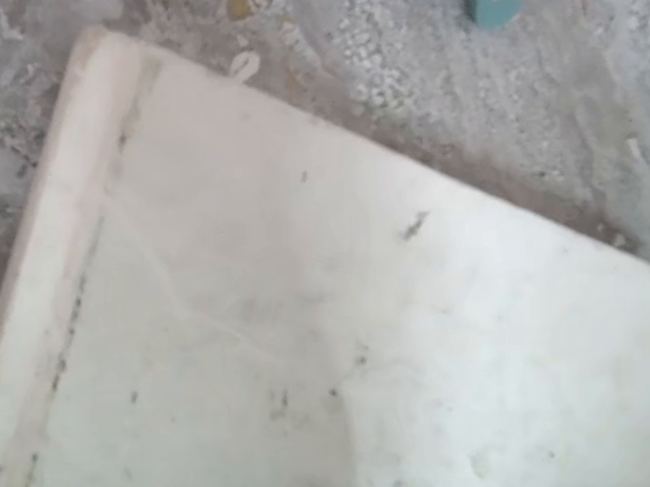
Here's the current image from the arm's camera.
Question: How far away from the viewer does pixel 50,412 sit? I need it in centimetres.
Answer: I'd say 7.6 cm.

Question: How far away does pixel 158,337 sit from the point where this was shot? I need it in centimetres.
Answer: 8.5 cm.

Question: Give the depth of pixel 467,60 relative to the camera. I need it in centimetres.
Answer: Somewhere near 14.2 cm.

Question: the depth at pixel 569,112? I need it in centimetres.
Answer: That's 16.1 cm.

